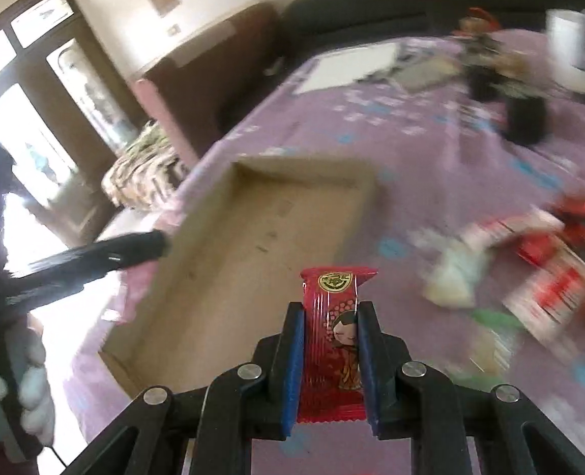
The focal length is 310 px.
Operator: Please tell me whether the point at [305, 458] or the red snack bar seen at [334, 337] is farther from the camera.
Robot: The point at [305, 458], I'd say.
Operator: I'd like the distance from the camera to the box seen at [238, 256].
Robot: Close to 33.5 centimetres.
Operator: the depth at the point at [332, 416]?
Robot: About 9.7 centimetres.
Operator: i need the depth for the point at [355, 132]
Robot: About 39.7 centimetres.
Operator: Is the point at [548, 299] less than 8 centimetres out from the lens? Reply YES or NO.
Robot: NO
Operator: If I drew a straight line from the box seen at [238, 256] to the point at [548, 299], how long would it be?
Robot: 29.2 centimetres
